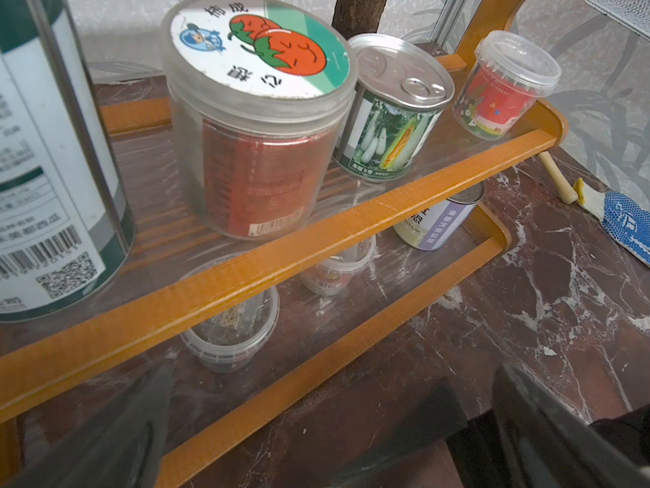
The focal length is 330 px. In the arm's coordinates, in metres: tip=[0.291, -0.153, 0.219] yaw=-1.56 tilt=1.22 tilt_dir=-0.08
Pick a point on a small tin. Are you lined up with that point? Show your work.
Small tin: at (404, 83)
Going straight down, the gripper lands at: (263, 466)
Gap right in the picture ≈ 0.047 m
Gap up in the picture ≈ 0.161 m
Picture right, in the arm's axes = (cos(yaw), sin(yaw)) = (cos(-1.56), sin(-1.56)) = (0.011, -1.000)
Picture up, in the arm's axes = (-sin(yaw), cos(yaw)) = (1.000, 0.011)
Move = gap right * picture right + gap up * picture up = 0.047 * (0.011, -1.000) + 0.161 * (1.000, 0.011) = (0.162, -0.045) m
Target = tip + move = (0.291, -0.153) + (0.162, -0.045) = (0.453, -0.198) m
Length of the move = sqrt(0.162^2 + (-0.045)^2) = 0.168 m
Lined up (within 0.02 m)? 0.168 >= 0.02, so no
